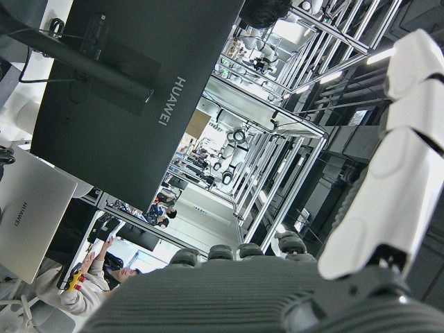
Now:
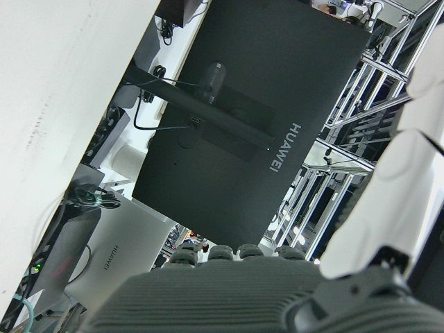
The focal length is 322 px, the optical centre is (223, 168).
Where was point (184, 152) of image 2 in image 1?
[76, 106]
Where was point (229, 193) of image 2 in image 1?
[122, 147]
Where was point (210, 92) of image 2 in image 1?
[96, 45]
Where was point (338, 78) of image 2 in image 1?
[218, 31]
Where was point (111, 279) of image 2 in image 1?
[22, 235]
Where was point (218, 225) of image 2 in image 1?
[114, 178]
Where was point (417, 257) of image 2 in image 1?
on the gripper
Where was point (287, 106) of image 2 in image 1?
[171, 59]
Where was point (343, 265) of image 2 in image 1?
on the gripper
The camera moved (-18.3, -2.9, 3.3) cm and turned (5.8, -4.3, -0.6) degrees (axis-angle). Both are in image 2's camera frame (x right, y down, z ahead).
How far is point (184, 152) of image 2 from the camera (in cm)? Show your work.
In image 1: (76, 106)
Lens distortion: small
With the camera's turn undone = (76, 106) rotated by (-5.8, 4.3, 0.6) degrees = (107, 139)
Shift in x = 107 - 184 = -77 px
Pixels from centre = 107 - 223 = -116 px
Depth = (focal length * move right - pixels from centre * move ahead) / shift = (322 * (-18.3) - (-116) * 3.3) / (-77) = (-5892.6 - (-382.8)) / (-77) = -5509.8 / (-77) = 71.6 cm
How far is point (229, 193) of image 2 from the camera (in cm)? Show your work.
In image 1: (122, 147)
Lens distortion: small
With the camera's turn undone = (122, 147) rotated by (-5.8, 4.3, 0.6) degrees = (148, 179)
Shift in x = 148 - 229 = -81 px
Pixels from centre = 148 - 223 = -75 px
Depth = (focal length * move right - pixels from centre * move ahead) / shift = (322 * (-18.3) - (-75) * 3.3) / (-81) = (-5892.6 - (-247.5)) / (-81) = -5645.1 / (-81) = 69.7 cm
